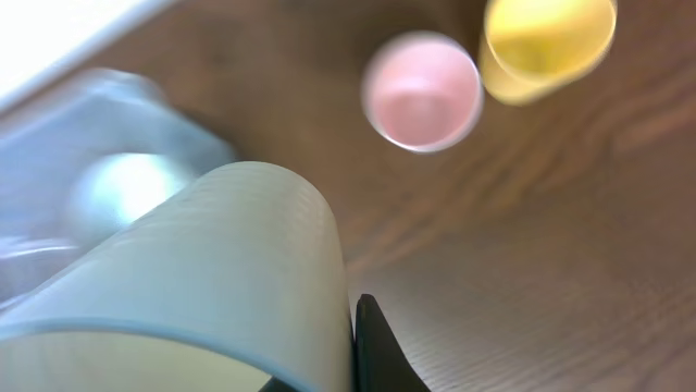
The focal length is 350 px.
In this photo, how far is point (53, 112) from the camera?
396 millimetres

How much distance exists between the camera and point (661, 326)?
279 millimetres

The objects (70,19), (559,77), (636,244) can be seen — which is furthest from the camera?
(70,19)

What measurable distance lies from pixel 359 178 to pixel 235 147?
0.426ft

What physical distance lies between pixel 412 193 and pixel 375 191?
34 mm

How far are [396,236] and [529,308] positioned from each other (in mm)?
127

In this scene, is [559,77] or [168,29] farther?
[168,29]

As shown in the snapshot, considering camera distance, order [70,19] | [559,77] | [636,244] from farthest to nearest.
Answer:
[70,19] > [636,244] > [559,77]

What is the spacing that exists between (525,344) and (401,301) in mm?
109

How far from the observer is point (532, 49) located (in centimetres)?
29.7

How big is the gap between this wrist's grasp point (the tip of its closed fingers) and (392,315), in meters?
0.241

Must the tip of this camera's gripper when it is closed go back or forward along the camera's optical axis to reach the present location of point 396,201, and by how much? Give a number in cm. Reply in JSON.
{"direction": "forward", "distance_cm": 22.7}

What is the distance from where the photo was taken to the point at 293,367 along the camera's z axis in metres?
0.060

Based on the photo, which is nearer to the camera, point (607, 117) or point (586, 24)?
point (586, 24)

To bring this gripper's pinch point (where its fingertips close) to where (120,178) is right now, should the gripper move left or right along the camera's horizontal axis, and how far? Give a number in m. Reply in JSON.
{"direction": "left", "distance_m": 0.201}

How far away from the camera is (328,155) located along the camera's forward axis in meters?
0.335

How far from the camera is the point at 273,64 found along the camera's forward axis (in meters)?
0.349

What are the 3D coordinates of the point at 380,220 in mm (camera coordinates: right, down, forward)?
(32, 24, 324)

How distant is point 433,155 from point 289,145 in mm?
136

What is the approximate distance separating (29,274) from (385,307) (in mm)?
398

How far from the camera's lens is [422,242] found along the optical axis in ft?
1.037

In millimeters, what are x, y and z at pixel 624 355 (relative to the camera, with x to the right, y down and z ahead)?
(227, 131, 283)

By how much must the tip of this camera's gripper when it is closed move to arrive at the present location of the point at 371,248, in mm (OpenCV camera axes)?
(24, 15, 230)

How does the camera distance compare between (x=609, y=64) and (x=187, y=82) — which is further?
(x=187, y=82)

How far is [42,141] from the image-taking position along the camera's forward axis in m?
0.396

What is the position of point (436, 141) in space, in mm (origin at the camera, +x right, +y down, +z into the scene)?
(62, -36, 239)

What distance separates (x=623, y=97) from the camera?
0.946ft
